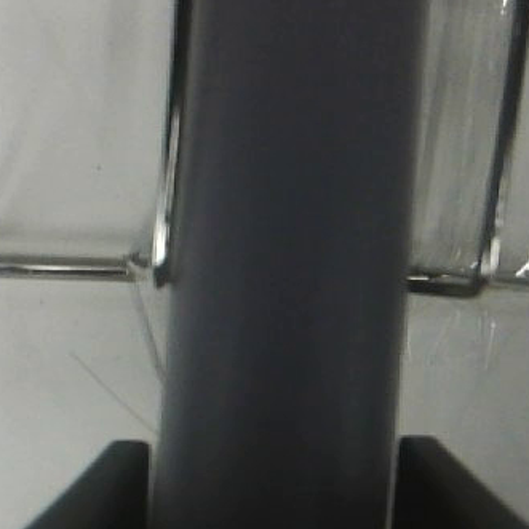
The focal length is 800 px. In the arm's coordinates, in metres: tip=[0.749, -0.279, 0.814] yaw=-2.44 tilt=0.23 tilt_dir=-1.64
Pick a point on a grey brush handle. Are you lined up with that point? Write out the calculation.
Grey brush handle: pixel (285, 254)
Spot straight below the gripper: (212, 352)
Offset right in the image ≈ -0.003 m
Offset up in the image ≈ 0.040 m
Image right, in the arm's axes = (cos(yaw), sin(yaw)) = (cos(-2.44), sin(-2.44)) = (-0.764, -0.645)
Image up, in the arm's axes = (-sin(yaw), cos(yaw)) = (0.645, -0.764)
Move = offset right · image right + offset up · image up = -0.003 · (-0.764, -0.645) + 0.040 · (0.645, -0.764) = (0.028, -0.029) m
Target = tip + move = (0.749, -0.279) + (0.028, -0.029) = (0.777, -0.308) m
Distance to move = √(0.028² + (-0.029)²) = 0.040 m
Lined up (within 0.02 m)? 0.040 ≥ 0.02, so no
